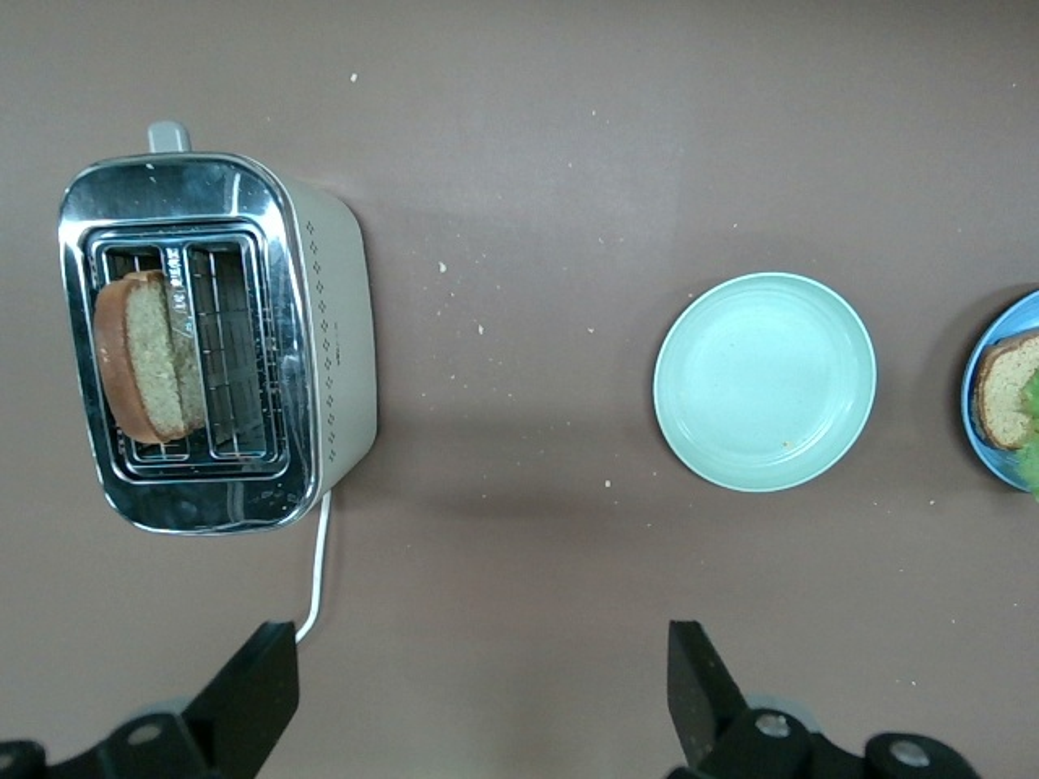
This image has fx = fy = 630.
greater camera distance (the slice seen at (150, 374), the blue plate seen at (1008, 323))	The blue plate.
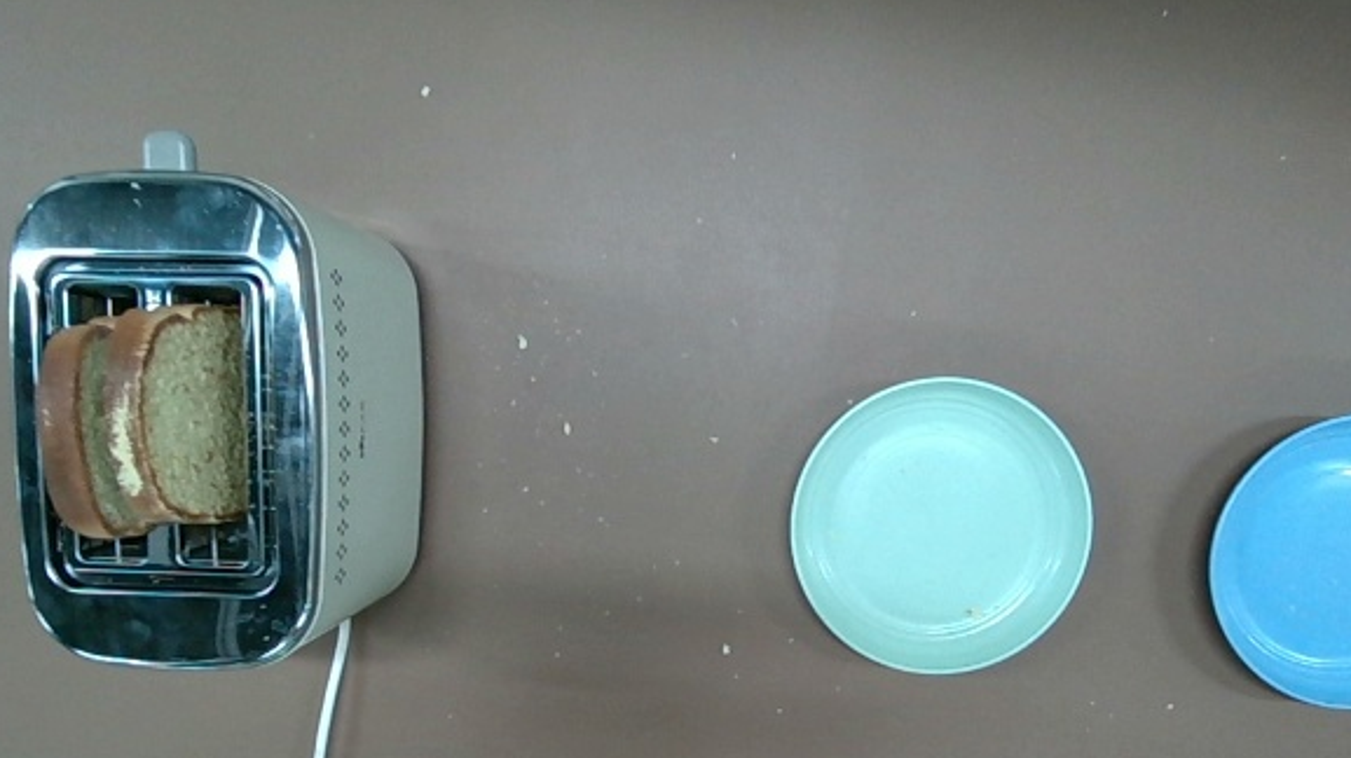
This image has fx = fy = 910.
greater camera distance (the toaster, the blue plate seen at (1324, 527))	The blue plate.
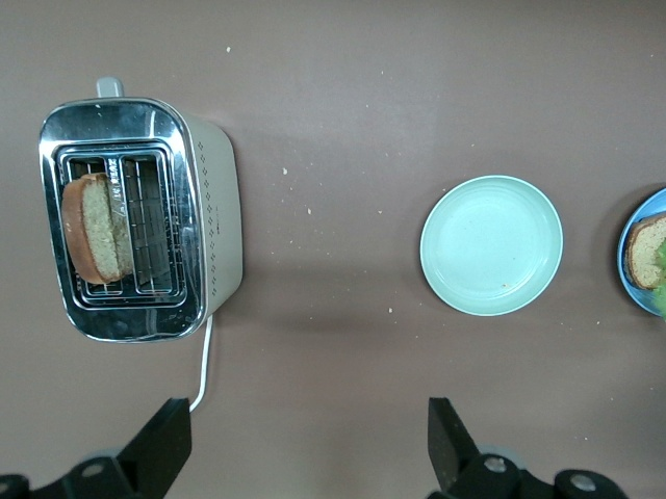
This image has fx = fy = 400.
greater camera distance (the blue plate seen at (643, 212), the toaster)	The blue plate.
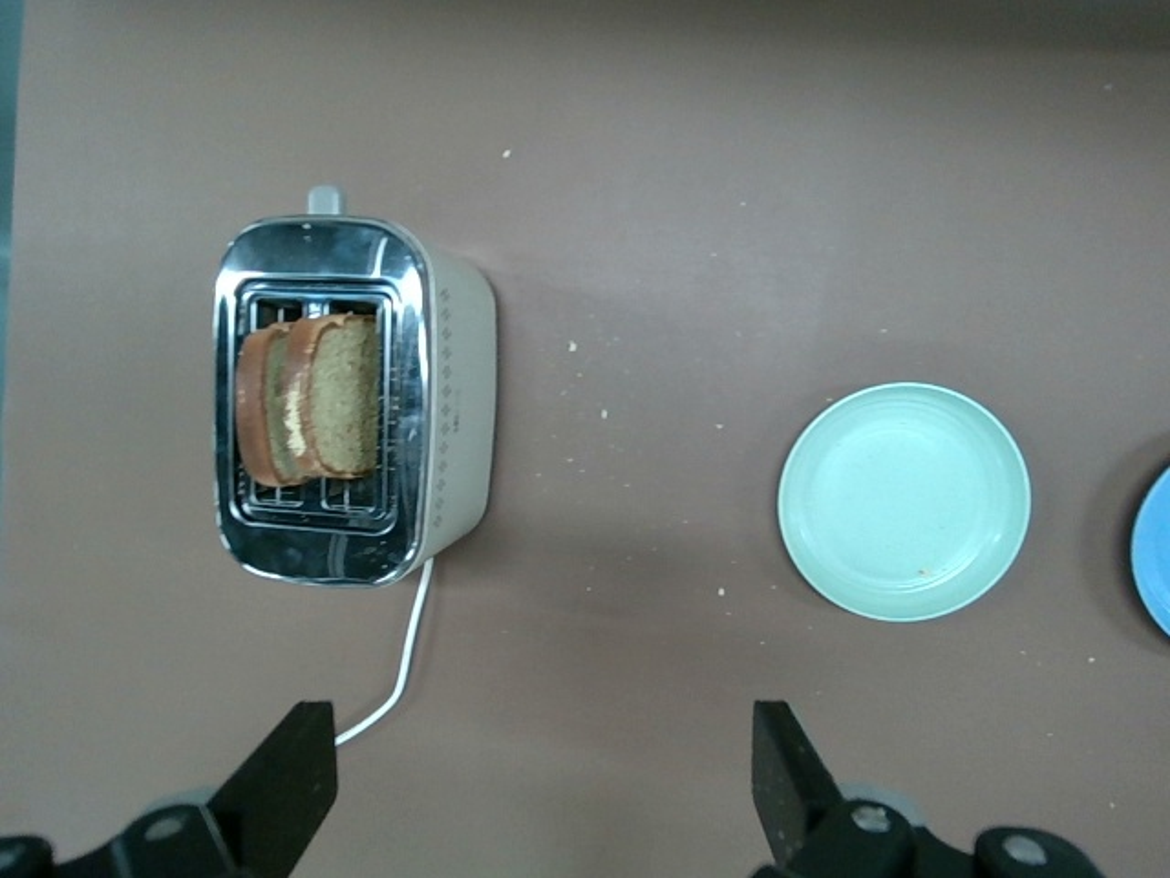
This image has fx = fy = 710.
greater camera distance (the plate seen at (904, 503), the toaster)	The plate.
